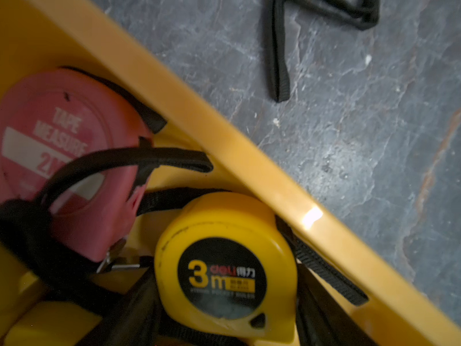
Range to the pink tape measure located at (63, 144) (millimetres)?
~66 millimetres
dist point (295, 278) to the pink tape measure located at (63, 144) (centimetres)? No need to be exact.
~9 centimetres
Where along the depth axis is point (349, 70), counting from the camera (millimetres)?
~95 millimetres
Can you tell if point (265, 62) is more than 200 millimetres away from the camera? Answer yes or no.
no
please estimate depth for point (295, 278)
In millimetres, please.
~72 millimetres
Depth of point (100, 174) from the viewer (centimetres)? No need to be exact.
~7 centimetres
